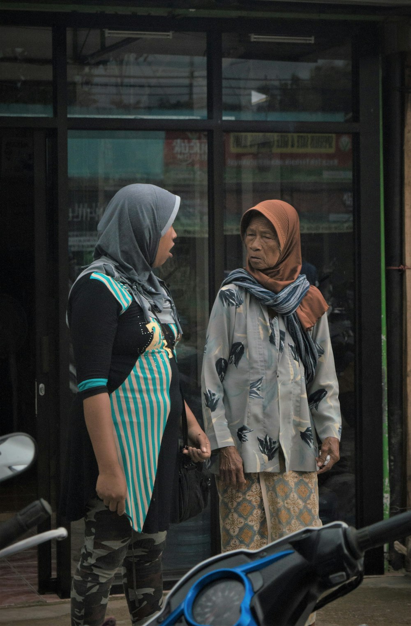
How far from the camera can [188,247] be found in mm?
4777

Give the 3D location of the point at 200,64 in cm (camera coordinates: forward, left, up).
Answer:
(473, 3, 148)

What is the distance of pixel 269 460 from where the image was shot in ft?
10.9

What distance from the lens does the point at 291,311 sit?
3420 mm

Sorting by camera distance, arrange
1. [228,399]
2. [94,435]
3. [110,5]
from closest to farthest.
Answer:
1. [94,435]
2. [228,399]
3. [110,5]

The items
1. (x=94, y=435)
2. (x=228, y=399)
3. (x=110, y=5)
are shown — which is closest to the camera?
(x=94, y=435)

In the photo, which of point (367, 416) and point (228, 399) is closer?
point (228, 399)

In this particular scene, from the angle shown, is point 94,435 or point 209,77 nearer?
point 94,435

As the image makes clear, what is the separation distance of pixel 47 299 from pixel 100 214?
59 centimetres

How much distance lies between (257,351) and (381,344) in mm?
1723

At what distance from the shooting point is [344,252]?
4918 millimetres

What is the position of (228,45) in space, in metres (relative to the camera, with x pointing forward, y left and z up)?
(4.75, -0.14, 1.60)

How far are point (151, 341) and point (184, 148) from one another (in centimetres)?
212

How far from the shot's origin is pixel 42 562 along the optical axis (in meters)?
4.57

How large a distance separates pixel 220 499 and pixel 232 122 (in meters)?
2.33

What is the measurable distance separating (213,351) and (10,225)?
10.2 feet

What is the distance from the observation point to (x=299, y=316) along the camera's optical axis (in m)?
3.49

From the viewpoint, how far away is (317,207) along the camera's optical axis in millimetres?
4898

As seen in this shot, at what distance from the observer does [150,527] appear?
2.88 metres

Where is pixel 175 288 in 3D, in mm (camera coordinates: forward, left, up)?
(4777, 182, 147)

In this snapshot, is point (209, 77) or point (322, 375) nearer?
point (322, 375)

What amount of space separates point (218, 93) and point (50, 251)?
136 centimetres

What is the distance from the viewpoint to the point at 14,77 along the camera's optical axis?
4.52m
